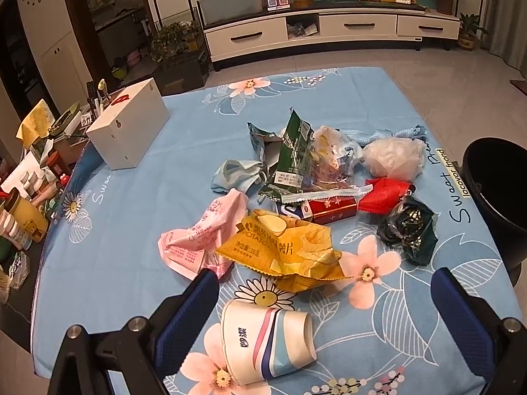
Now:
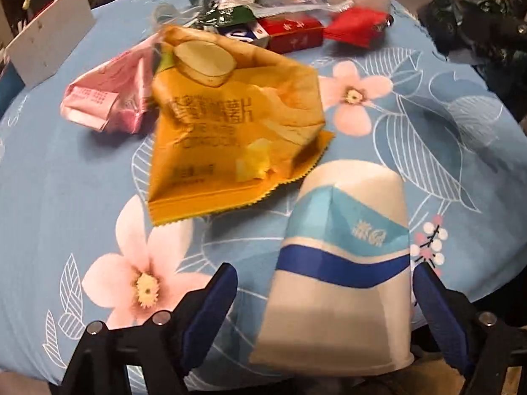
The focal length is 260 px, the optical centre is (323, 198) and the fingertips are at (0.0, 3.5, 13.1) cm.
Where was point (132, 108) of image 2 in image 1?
[214, 263]
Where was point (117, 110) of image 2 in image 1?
[205, 266]
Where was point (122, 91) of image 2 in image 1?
[206, 248]
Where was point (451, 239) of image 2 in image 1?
[406, 382]
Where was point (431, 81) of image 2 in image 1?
[436, 251]
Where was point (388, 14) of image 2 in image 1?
[411, 183]
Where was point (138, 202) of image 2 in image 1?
[220, 327]
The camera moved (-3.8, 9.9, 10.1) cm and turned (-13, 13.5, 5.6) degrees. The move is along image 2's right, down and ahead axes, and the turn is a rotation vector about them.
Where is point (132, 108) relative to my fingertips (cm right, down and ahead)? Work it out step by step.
Match in image 1: (214, 263)
Lens distortion: too large to triangulate
Depth by eye ≈ 14.6 cm
Right of the camera ≈ -14.3 cm
Down from the camera ≈ -6.6 cm
From the fingertips = (right, down, depth) − fingertips = (-14.3, -6.6, 14.6) − (0.0, 3.5, 13.1) = (-14.3, -10.1, 1.5) cm
Would closing now pinch that exact spot? no
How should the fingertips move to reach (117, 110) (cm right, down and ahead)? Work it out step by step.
Match in image 1: (205, 266)
Lens distortion: too large to triangulate
Depth by eye ≈ 13.7 cm
Right of the camera ≈ -15.0 cm
Down from the camera ≈ -6.4 cm
From the fingertips = (right, down, depth) − fingertips = (-15.0, -6.4, 13.7) − (0.0, 3.5, 13.1) = (-15.0, -9.9, 0.6) cm
Would closing now pinch that exact spot? no
